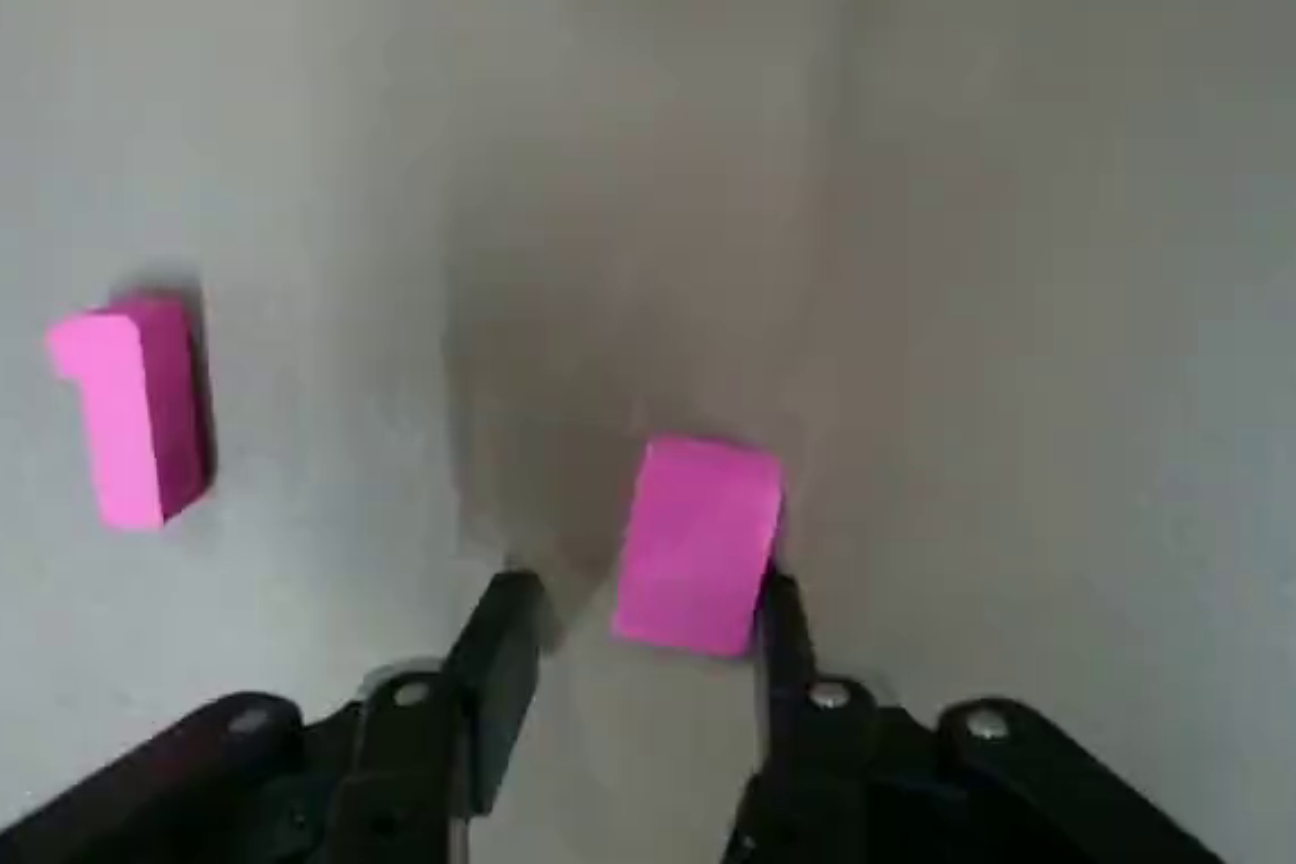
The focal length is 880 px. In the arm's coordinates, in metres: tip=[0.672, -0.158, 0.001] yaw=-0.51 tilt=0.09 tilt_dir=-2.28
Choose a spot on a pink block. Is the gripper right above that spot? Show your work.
Pink block: at (695, 545)
Spot straight below the gripper: (647, 617)
Offset right in the picture ≈ 0.009 m
Offset up in the picture ≈ 0.019 m
Picture right, in the arm's axes = (cos(yaw), sin(yaw)) = (cos(-0.51), sin(-0.51)) = (0.873, -0.488)
Picture up, in the arm's axes = (-sin(yaw), cos(yaw)) = (0.488, 0.873)
Move = offset right * picture right + offset up * picture up = 0.009 * (0.873, -0.488) + 0.019 * (0.488, 0.873) = (0.017, 0.012) m
Target = tip + move = (0.672, -0.158) + (0.017, 0.012) = (0.689, -0.146) m
Length of the move = sqrt(0.017^2 + 0.012^2) = 0.021 m
Lined up (within 0.02 m)? 0.021 >= 0.02, so no
